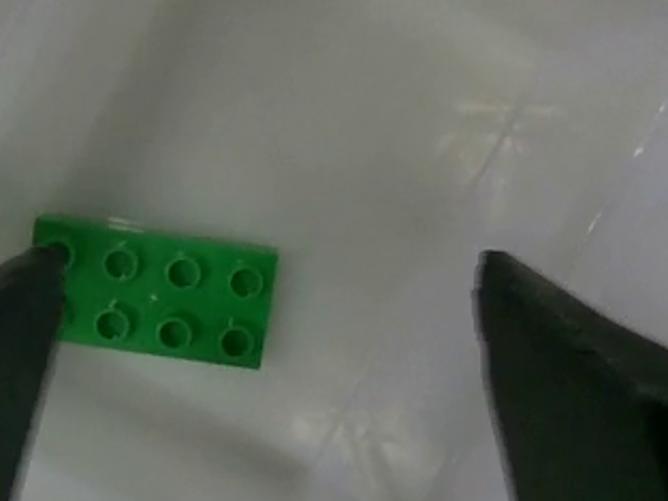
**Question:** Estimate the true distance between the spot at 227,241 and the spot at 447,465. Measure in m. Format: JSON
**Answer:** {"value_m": 0.089}

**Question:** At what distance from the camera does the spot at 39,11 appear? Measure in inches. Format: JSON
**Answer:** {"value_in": 5.5}

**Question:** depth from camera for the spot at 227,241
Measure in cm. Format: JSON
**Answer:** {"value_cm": 22.6}

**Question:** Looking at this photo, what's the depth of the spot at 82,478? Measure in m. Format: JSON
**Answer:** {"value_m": 0.194}

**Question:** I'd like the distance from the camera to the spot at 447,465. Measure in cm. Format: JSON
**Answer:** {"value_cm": 16.6}

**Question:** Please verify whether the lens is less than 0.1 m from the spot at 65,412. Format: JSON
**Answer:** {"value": false}

